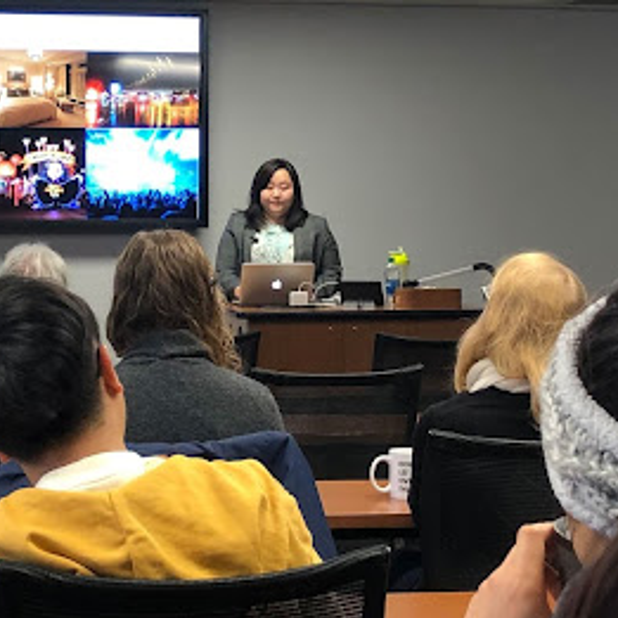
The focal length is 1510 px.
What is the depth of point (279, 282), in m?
6.89
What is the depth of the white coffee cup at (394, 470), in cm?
324.6
